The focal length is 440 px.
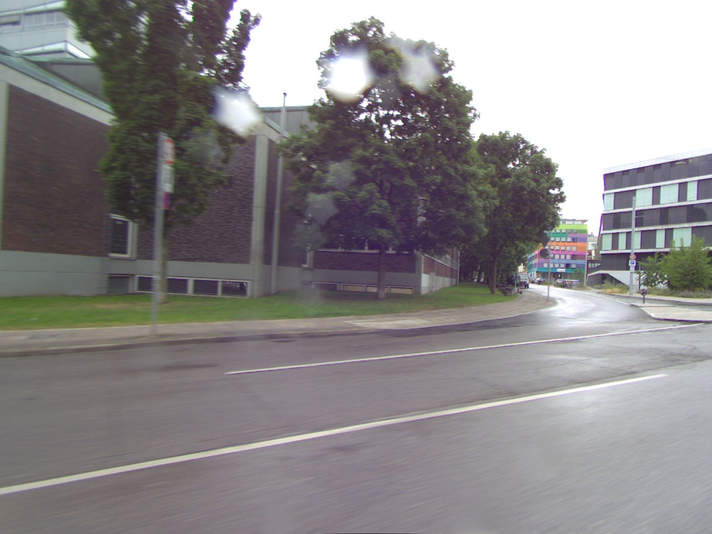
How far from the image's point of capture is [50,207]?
1923 centimetres

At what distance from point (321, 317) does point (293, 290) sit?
30.9 feet

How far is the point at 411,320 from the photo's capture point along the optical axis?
1450cm

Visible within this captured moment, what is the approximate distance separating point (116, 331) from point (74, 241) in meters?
12.6

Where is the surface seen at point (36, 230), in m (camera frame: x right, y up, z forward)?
(-13.13, 1.44, 18.67)

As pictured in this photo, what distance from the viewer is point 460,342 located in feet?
33.2

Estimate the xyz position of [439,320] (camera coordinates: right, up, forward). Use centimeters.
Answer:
(287, -176, 1481)

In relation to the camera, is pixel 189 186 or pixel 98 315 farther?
pixel 189 186

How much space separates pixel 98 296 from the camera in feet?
59.8

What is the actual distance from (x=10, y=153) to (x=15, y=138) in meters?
0.69

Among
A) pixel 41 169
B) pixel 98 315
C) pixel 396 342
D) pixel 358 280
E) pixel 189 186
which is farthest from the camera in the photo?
pixel 358 280

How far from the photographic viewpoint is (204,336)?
10.2 metres

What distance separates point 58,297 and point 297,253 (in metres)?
12.2

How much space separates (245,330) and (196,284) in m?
13.0

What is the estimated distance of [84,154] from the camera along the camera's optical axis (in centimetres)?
2073

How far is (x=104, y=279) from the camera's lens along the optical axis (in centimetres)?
2199

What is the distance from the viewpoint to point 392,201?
21.5 m

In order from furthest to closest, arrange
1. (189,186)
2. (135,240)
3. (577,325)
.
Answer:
1. (135,240)
2. (189,186)
3. (577,325)

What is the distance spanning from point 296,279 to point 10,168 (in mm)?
13900

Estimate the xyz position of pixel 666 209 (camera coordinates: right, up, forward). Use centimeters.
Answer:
(5171, 918, 7063)

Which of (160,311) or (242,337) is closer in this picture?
(242,337)

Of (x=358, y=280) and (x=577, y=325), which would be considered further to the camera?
(x=358, y=280)

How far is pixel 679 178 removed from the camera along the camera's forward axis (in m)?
69.0
